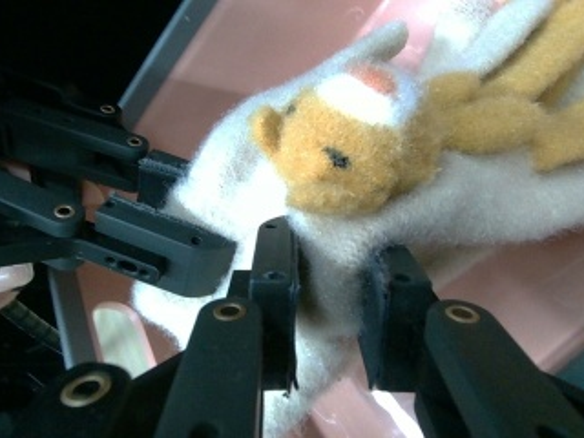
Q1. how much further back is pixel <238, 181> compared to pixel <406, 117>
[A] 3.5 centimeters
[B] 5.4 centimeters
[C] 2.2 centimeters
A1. A

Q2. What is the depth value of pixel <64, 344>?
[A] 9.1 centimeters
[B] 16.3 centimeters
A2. B

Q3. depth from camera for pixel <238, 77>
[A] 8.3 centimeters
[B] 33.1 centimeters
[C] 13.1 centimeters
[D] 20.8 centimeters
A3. D

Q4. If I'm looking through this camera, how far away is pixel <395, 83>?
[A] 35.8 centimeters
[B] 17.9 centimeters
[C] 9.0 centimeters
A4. C

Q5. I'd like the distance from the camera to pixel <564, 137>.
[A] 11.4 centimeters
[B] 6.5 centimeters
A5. A

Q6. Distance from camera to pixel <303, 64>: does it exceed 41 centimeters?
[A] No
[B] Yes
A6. A

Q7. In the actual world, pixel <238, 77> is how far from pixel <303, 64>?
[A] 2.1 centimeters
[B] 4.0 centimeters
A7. B

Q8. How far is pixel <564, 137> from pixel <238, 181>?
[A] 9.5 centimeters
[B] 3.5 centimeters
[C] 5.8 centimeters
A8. A

